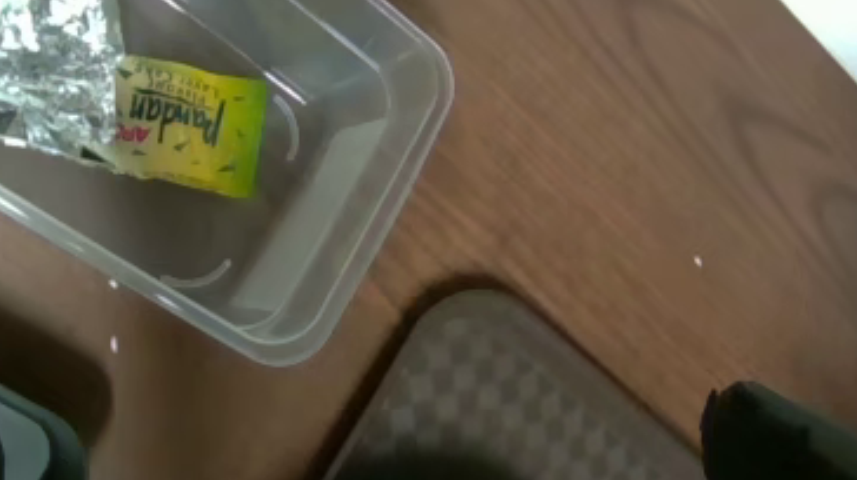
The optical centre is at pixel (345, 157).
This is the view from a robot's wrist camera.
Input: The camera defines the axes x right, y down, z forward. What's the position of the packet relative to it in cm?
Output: (-6.9, -1.4, 33.1)
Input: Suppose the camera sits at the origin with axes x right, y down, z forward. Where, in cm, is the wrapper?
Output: (-12.2, -4.2, 29.8)
